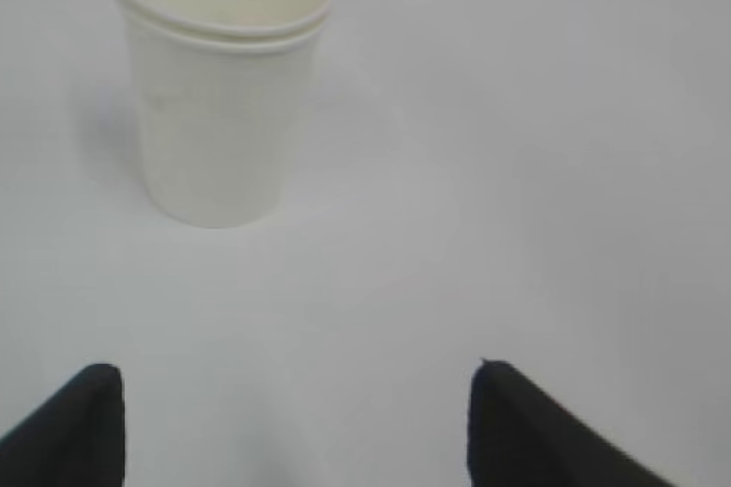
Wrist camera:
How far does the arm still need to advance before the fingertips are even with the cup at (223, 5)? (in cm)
17.3 cm ahead.
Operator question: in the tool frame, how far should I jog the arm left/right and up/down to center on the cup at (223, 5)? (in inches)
You'd move 1.0 in left and 2.1 in up.
